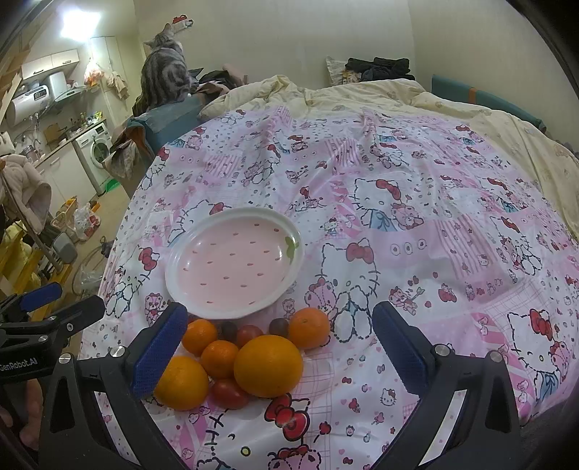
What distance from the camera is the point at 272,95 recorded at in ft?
2.798

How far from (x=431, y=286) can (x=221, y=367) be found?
263 millimetres

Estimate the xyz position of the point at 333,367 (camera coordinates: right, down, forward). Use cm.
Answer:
(5.2, 12.5, 19.1)

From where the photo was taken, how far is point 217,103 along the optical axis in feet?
2.581

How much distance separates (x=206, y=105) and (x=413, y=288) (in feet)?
3.339

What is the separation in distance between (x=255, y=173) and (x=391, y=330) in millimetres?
440

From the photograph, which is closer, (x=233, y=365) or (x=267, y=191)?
(x=233, y=365)

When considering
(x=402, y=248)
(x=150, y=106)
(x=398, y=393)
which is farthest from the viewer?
(x=150, y=106)

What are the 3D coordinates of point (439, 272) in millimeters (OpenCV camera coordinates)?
(211, 41, 240)

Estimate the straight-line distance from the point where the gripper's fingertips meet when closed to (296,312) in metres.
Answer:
0.125

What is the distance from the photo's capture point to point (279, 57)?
118.0 cm

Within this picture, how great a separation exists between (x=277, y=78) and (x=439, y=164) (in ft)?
3.017

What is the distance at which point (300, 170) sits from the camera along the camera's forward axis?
469 mm

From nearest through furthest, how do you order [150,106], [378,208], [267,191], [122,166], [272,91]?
[378,208] → [267,191] → [150,106] → [122,166] → [272,91]

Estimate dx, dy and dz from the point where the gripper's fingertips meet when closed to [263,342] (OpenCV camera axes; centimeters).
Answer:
(-1.7, 5.4, 5.6)

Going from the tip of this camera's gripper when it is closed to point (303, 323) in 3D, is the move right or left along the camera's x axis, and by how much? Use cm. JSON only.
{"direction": "right", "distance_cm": 2.1}

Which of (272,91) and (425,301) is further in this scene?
(272,91)

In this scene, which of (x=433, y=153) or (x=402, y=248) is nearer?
(x=402, y=248)

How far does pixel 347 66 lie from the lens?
3.655ft

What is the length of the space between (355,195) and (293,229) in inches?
5.19

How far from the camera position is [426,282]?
0.791ft

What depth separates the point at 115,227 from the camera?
136.6 cm

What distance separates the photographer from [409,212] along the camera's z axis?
0.315 metres

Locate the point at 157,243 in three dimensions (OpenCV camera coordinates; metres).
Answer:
(-0.212, 0.004, 0.345)

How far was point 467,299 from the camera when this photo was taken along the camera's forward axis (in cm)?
20.4

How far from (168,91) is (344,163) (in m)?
0.607

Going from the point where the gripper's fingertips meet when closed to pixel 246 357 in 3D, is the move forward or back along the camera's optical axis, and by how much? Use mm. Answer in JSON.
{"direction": "forward", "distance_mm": 46}
